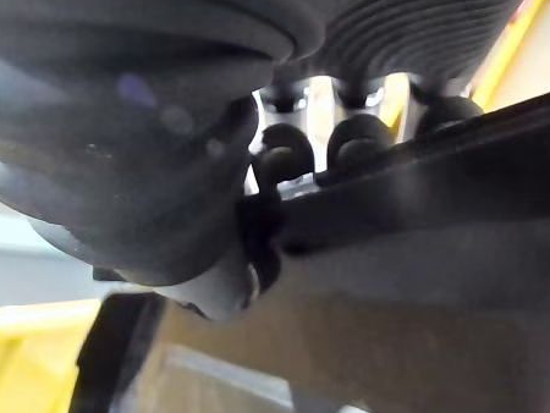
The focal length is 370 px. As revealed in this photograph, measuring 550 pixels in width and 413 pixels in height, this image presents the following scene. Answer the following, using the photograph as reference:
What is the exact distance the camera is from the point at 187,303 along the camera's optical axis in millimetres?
95

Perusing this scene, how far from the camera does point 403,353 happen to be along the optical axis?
0.267 feet

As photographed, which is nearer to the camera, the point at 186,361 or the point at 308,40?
the point at 308,40

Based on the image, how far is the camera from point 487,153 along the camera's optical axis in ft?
0.21

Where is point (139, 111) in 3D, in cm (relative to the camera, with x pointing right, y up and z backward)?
(-1.7, 1.2, -5.0)

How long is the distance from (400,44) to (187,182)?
0.175 ft

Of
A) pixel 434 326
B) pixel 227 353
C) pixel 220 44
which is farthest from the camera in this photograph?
pixel 227 353

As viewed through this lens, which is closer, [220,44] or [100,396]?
[220,44]

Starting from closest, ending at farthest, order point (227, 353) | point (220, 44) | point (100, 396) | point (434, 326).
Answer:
point (220, 44) → point (434, 326) → point (227, 353) → point (100, 396)

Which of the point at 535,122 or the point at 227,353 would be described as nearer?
the point at 535,122

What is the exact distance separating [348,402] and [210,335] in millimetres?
54

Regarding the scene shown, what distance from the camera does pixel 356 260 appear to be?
9.1cm

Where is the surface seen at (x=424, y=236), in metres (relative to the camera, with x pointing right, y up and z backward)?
(0.033, -0.007, -0.079)

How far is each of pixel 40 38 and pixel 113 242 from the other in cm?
3.3

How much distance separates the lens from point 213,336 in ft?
0.41

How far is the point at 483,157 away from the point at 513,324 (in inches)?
1.28

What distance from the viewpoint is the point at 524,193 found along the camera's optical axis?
0.07 m

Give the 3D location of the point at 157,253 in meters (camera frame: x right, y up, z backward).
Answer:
(-0.021, -0.009, -0.069)

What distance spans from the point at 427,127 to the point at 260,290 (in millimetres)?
64

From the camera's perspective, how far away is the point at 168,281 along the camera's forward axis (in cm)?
7.7

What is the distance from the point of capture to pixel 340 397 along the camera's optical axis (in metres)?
0.09

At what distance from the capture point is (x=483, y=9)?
2.75 inches
